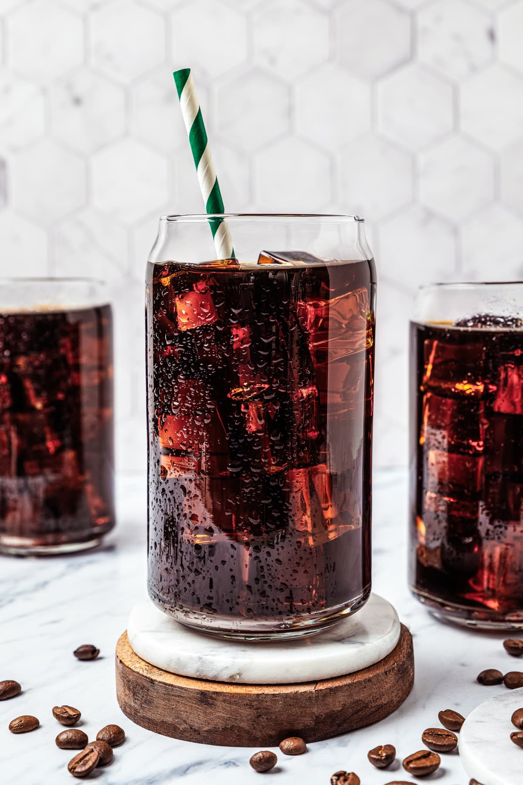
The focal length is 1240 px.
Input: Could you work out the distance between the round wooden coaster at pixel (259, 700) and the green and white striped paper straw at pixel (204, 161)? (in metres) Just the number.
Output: 0.174
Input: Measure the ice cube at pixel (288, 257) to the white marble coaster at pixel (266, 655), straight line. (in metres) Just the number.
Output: 0.127
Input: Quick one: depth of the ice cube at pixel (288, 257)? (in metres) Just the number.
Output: 0.388
